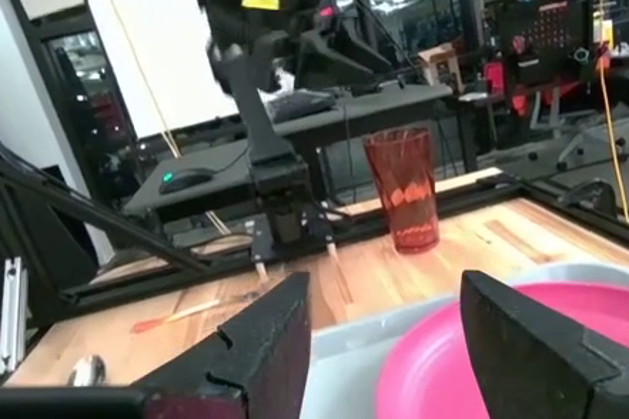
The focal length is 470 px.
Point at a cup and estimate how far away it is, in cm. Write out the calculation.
Pixel: (398, 147)
Endpoints: (380, 196), (434, 185)
Apparent span = √((434 - 380)² + (196 - 185)²) = 55 px
Physical span ≈ 7.2 cm
Distance = focal length × physical span / apparent span = 470 × 7.2 / 55 = 61.5 cm
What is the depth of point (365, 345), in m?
0.449
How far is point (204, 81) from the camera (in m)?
2.797
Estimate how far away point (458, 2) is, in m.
3.403
